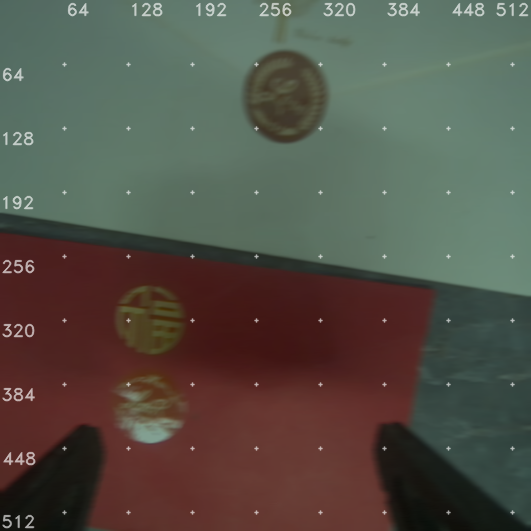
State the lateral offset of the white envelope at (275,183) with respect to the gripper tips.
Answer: right 1.4cm
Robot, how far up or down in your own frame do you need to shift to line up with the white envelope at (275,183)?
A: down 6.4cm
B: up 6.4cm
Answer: B
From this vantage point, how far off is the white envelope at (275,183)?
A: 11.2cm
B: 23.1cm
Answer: A
